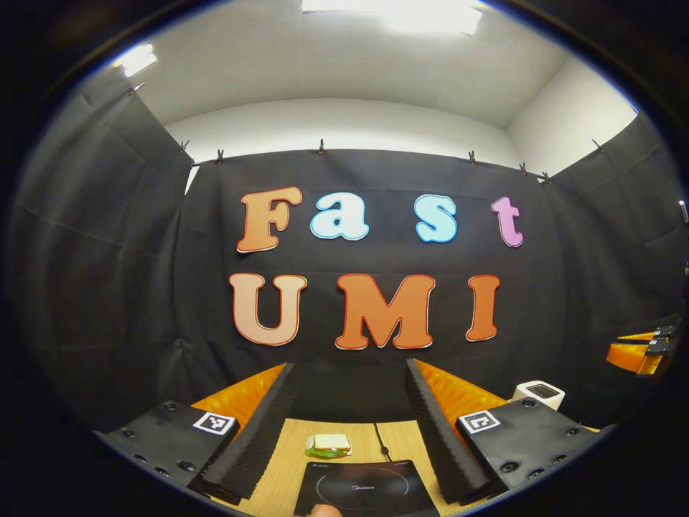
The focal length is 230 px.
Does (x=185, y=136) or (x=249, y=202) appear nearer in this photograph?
(x=249, y=202)

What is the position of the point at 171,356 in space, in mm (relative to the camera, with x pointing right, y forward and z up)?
(-685, 636, -440)

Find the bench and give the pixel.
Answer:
(289,459)

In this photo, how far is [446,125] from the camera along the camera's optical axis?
204.1 centimetres

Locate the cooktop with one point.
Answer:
(364, 488)

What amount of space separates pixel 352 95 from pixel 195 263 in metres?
2.695

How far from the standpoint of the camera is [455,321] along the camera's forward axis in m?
0.781

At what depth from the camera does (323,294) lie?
81.1 cm

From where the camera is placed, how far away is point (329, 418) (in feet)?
2.299

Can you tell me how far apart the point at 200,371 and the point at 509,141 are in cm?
375.2

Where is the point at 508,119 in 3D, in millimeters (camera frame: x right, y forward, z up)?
(2038, 1765, 1968)

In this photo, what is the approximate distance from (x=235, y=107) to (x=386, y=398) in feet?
11.419

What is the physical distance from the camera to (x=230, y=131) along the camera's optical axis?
78.72 inches

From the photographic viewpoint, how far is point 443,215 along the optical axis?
0.864m

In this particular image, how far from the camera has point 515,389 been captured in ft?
2.063

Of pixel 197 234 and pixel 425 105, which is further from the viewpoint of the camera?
pixel 425 105

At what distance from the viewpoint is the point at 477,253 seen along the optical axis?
824 mm

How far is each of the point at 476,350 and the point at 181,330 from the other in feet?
3.963
